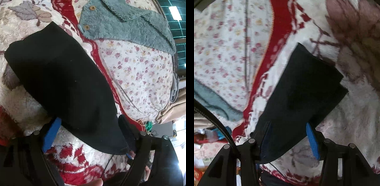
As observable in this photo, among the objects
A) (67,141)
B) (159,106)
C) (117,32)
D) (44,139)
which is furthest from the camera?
(159,106)

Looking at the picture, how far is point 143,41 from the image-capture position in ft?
1.278

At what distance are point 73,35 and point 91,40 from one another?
135 millimetres

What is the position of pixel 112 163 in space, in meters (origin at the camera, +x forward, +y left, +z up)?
(0.270, -0.085, -0.288)

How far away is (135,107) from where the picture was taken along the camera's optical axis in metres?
0.630

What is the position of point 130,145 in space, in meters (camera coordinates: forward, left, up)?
(0.073, -0.040, -0.053)

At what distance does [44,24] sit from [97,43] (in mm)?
303

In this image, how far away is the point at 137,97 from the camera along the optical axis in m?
0.593

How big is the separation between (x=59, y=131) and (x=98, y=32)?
1.323 feet

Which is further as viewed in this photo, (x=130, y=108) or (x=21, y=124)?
(x=130, y=108)

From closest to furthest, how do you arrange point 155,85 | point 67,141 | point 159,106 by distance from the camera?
1. point 67,141
2. point 155,85
3. point 159,106

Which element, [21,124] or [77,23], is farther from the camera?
[77,23]

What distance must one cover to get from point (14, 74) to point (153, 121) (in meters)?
1.165

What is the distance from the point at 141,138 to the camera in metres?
0.066

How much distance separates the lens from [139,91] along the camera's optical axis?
22.90 inches

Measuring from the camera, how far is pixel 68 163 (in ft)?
0.381

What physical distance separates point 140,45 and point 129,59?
12.1 centimetres

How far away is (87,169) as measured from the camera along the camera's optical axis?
154mm

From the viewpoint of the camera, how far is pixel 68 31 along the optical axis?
0.678 feet

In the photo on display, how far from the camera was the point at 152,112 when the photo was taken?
745 mm

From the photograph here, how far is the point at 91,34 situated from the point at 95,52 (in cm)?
9.3

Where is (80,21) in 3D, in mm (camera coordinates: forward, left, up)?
(312, 55, 341)

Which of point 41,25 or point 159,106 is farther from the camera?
point 159,106
